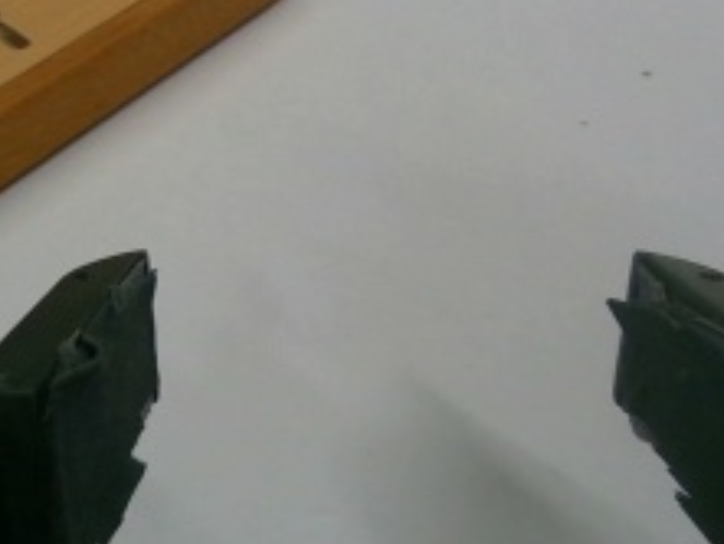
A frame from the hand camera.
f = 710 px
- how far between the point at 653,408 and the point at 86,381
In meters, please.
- I'd say 0.067 meters.
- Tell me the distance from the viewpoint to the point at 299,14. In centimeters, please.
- 22.2 centimeters.
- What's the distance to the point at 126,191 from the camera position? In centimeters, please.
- Approximately 18.3 centimeters.
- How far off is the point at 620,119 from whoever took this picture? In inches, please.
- Close to 7.3 inches.
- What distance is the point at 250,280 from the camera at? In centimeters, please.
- 16.4 centimeters from the camera.
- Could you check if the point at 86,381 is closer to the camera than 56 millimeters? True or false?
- False.
